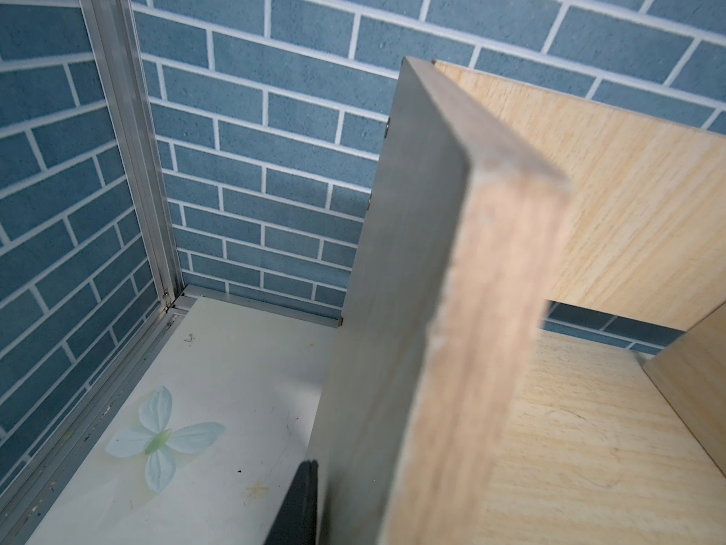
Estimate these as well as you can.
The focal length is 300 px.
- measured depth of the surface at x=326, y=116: 36 cm
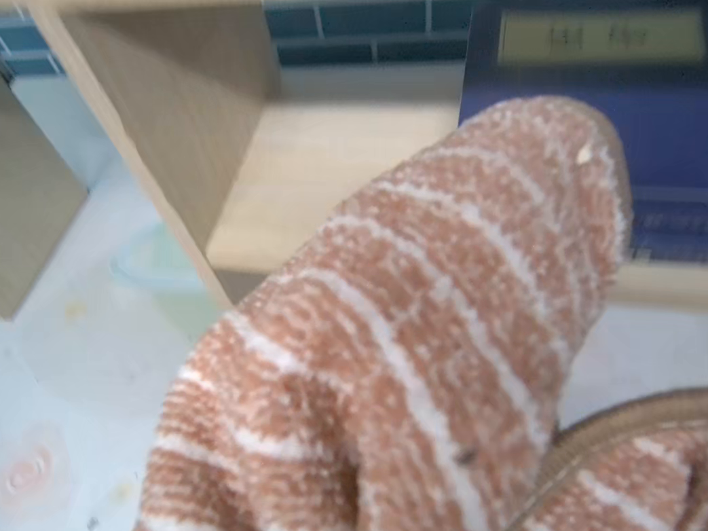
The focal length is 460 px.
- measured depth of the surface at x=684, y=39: 25 cm
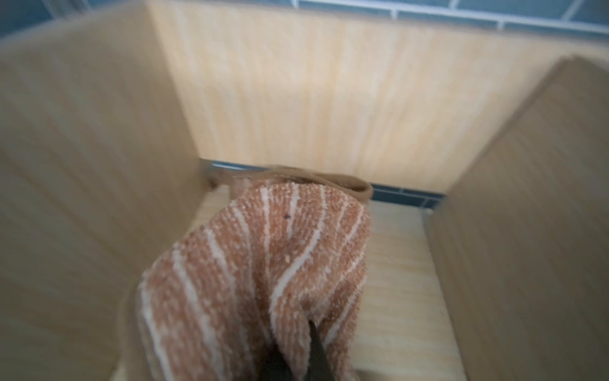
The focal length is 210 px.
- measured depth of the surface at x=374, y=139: 13 cm
